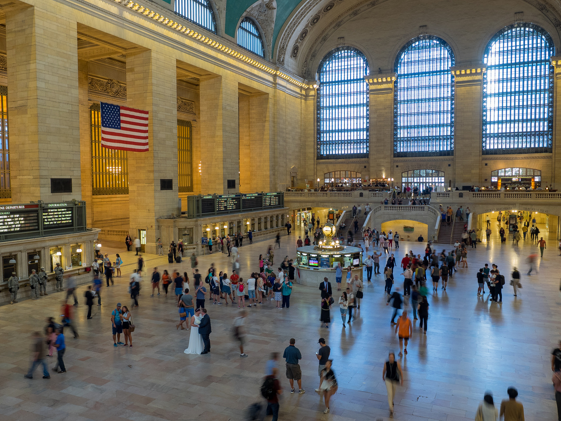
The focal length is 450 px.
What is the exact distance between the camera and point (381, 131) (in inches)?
1787

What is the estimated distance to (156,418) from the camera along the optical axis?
7.54 m

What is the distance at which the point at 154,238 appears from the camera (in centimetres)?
2554

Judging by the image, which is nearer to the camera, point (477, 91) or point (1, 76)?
point (1, 76)

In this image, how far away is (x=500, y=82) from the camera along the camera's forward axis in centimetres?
4149

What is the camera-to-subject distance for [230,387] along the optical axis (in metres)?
8.67

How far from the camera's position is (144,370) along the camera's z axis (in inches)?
374

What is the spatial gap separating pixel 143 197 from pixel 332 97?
27696 millimetres

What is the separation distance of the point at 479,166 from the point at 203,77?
2642 cm

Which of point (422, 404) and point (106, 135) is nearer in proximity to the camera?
point (422, 404)

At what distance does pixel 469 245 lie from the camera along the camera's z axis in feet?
94.1

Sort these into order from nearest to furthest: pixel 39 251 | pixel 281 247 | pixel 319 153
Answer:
pixel 39 251 → pixel 281 247 → pixel 319 153

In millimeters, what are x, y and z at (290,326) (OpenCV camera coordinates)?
(276, 3220, 12551)

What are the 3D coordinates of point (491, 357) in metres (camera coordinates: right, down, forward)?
(4.75, 3.31, 10.28)

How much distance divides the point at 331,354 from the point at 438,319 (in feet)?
14.8

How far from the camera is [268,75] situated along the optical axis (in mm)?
39363

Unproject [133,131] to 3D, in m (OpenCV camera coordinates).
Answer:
(-7.53, -4.03, 23.07)

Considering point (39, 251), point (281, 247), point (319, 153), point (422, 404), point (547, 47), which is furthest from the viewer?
point (319, 153)

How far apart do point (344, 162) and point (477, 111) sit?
524 inches

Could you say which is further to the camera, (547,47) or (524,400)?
(547,47)

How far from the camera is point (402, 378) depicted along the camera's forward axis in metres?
8.77

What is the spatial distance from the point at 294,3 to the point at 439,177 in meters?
21.0

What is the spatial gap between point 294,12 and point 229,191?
705 inches
